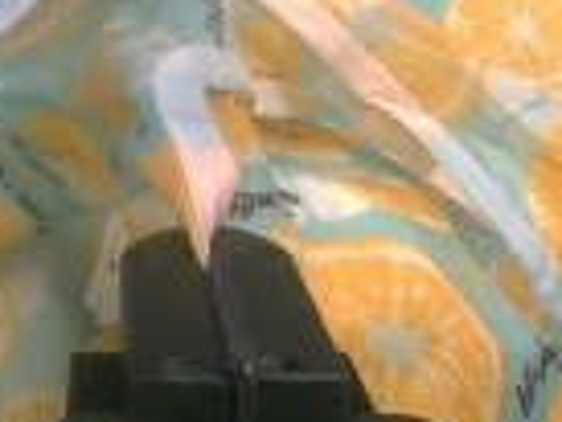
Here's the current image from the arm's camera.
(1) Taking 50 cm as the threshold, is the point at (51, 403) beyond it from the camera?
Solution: no
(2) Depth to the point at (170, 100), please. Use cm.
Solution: Looks like 14.5 cm.
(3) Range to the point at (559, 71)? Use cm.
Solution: Depth: 32.1 cm.
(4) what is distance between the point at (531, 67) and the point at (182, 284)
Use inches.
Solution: That's roughly 9.7 in.
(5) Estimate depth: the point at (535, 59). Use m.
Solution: Somewhere near 0.323 m.
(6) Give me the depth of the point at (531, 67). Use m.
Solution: Roughly 0.321 m from the viewpoint.
